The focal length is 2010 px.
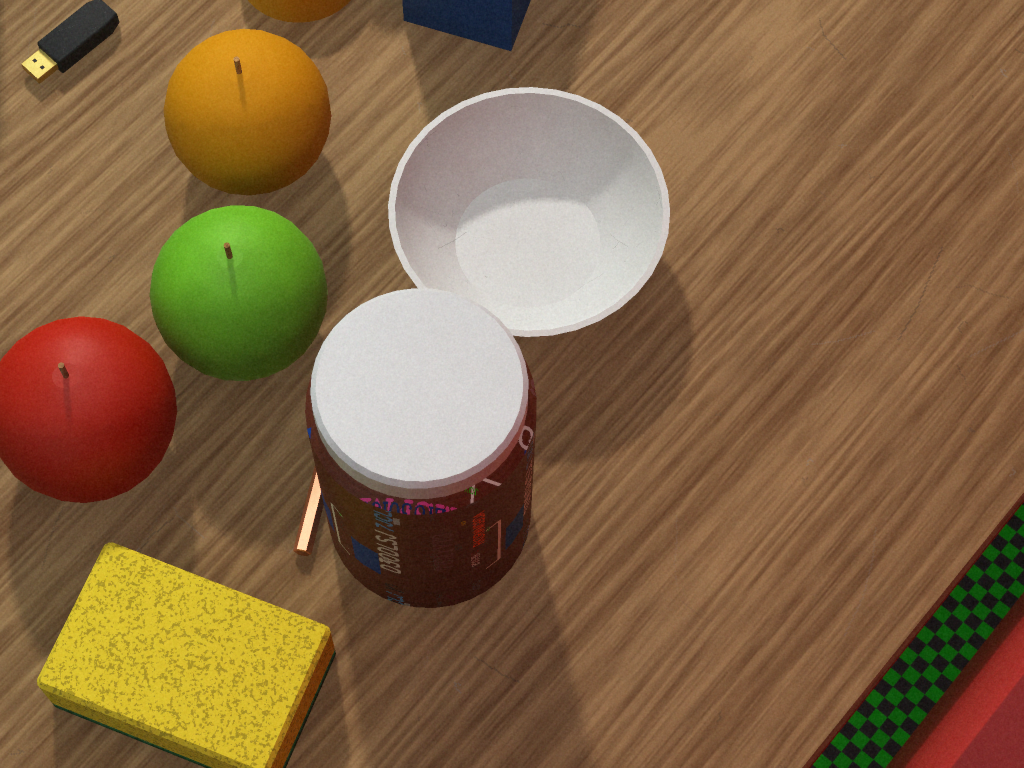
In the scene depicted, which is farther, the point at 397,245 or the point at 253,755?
the point at 397,245

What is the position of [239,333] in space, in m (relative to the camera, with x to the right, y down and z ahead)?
(-0.112, -0.021, 0.828)

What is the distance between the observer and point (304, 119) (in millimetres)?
873

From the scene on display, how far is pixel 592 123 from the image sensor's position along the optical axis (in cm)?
90.2

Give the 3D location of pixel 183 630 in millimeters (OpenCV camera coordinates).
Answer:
(-131, 98, 802)

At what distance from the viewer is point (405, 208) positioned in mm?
886

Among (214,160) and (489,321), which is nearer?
(489,321)

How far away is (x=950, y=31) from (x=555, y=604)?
34.2 cm

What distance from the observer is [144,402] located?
81.4cm

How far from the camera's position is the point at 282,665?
2.615ft

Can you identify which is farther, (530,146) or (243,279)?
(530,146)

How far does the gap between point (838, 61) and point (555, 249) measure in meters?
0.169

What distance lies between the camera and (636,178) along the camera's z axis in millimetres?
896

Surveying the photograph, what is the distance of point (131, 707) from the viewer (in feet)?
2.591

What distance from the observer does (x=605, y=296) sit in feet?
2.892

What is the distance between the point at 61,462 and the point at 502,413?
0.643 ft

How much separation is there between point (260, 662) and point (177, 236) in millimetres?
183
